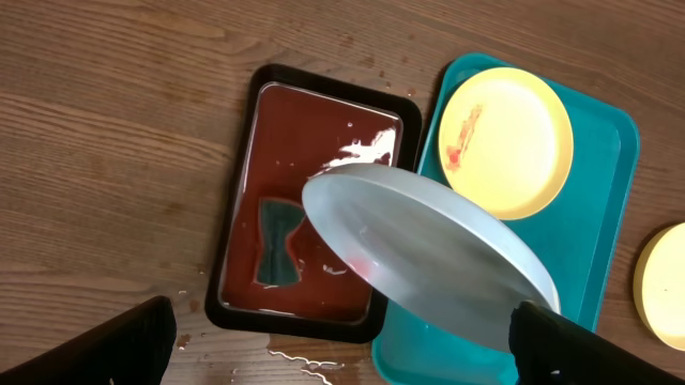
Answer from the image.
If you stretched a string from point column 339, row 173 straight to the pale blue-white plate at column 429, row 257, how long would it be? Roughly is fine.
I'd say 9 centimetres.
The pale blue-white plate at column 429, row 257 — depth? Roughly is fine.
24 centimetres, roughly.
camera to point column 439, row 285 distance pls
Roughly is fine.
Somewhere near 25 centimetres.
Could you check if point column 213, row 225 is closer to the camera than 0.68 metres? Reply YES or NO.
YES
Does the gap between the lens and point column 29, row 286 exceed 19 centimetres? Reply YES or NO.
YES
